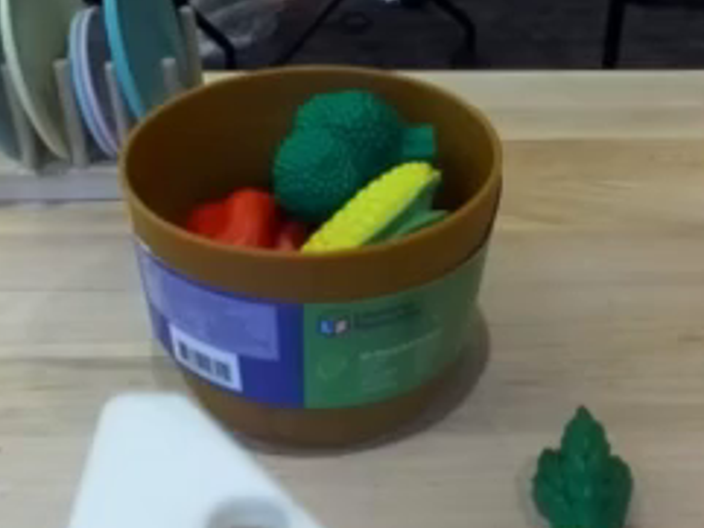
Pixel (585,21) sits 114.1 inches from the camera.
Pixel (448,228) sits 13.8 inches from the camera.
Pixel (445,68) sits 105.5 inches from the camera.
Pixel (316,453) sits 15.8 inches from the camera.
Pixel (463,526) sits 14.6 inches from the camera.
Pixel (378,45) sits 110.3 inches from the camera.
